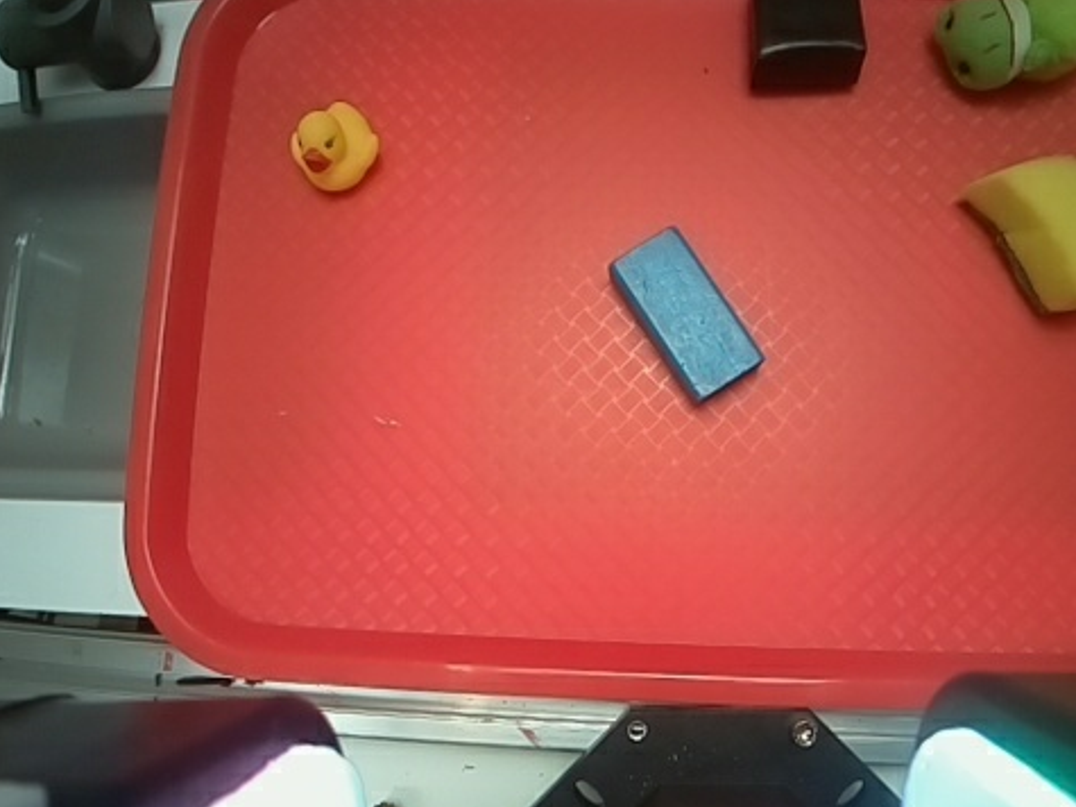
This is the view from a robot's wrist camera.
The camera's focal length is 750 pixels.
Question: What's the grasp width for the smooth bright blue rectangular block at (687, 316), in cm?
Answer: 3.1 centimetres

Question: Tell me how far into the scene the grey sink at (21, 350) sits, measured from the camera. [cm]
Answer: 31.8 centimetres

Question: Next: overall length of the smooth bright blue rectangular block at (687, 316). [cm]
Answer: 6.1 centimetres

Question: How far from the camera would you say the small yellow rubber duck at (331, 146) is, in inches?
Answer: 11.0 inches

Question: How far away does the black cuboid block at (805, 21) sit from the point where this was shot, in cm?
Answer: 27.6 centimetres

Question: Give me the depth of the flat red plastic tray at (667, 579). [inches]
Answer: 11.0 inches

